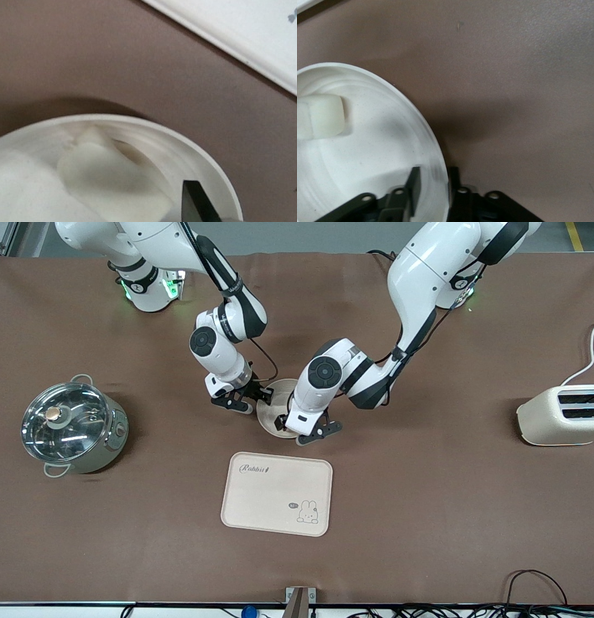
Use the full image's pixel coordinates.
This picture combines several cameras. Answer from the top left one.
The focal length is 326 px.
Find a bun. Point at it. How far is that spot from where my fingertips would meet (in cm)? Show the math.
Where the fingertips would meet: pixel (86, 199), depth ≈ 16.4 cm
Bun: pixel (113, 186), depth ≈ 17.5 cm
Ahead = object depth − fingertip depth = 17.5 − 16.4 = 1.1 cm
Right of the fingertips ≈ 1.4 cm
Down from the fingertips ≈ -0.3 cm
Straight-line distance = √(ahead² + right² + down²) = √(1.1² + 1.4² + (-0.3)²) = 1.8 cm
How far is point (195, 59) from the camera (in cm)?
19.4
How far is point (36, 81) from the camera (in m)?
0.184
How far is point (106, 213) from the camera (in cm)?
17.5
